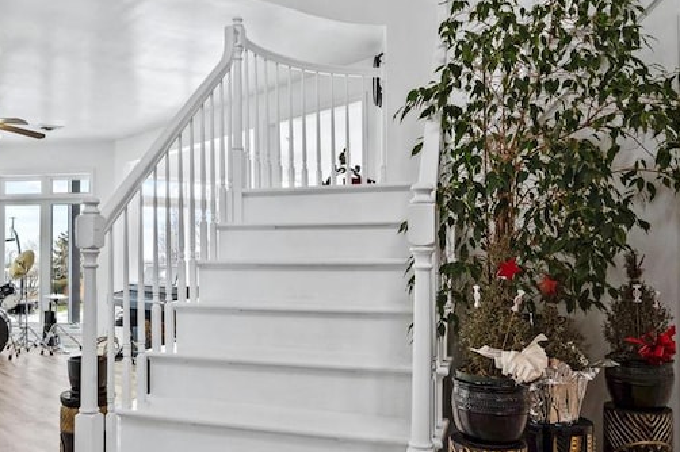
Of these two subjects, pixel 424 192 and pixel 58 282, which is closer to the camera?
pixel 424 192

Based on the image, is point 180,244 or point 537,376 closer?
point 537,376

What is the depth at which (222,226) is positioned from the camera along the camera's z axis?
3.40m

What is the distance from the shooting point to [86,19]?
15.3 ft

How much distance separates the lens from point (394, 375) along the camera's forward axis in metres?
2.57

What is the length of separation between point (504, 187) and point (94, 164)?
25.1ft

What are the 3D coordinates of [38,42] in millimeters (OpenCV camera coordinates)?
(-2304, -1402, 5032)

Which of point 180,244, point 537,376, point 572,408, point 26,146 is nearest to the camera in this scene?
point 537,376

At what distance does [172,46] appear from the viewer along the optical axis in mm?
5377

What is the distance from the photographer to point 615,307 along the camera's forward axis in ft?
8.92

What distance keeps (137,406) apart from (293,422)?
65 centimetres

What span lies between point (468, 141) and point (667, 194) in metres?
0.77

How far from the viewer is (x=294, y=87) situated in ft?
21.8

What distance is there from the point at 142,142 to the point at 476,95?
21.8 feet

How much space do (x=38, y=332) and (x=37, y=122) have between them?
291 cm

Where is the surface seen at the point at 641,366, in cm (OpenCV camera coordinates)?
(105, 51, 261)

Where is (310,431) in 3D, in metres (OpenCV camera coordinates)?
(-0.11, 0.72, 2.36)

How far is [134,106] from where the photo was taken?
7196 millimetres

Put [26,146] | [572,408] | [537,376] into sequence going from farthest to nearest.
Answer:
[26,146], [572,408], [537,376]

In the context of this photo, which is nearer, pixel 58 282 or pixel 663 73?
pixel 663 73

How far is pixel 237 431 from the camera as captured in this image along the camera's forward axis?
2418 millimetres

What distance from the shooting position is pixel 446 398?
2.70m

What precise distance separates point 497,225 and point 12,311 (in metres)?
7.07
